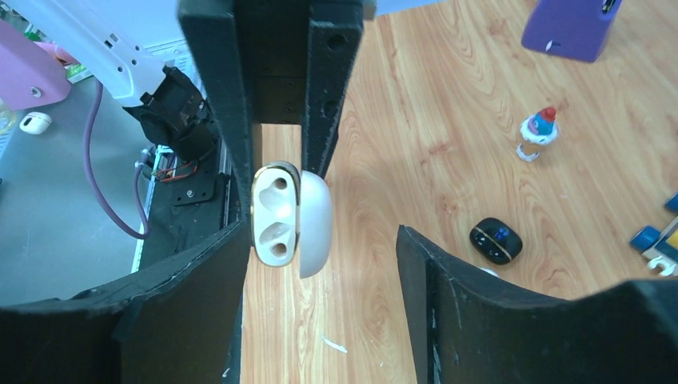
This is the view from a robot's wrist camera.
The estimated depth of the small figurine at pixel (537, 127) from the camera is 39.9 cm.
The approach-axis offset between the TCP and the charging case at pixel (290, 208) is 1.8 cm.
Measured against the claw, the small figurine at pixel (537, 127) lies right.
